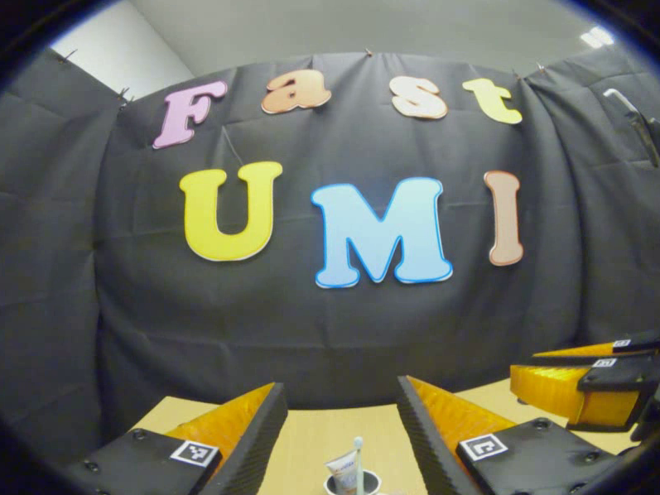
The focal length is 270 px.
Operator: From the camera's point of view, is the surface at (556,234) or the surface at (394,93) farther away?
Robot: the surface at (394,93)
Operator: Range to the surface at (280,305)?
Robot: 730 millimetres
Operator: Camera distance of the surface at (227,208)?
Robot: 766 millimetres
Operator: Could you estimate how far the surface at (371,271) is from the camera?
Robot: 724 millimetres
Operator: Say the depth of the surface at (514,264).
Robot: 692 millimetres
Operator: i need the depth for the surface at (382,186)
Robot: 740 millimetres
